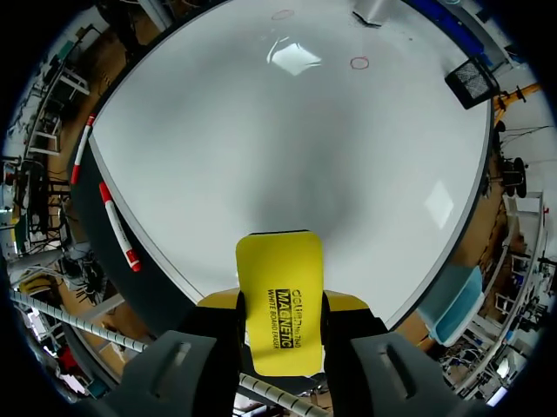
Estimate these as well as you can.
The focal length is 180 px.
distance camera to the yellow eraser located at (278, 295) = 8.9 cm
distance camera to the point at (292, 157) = 17.2 cm
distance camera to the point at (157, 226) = 17.4 cm
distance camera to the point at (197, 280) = 17.5 cm
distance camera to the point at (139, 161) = 17.2 cm
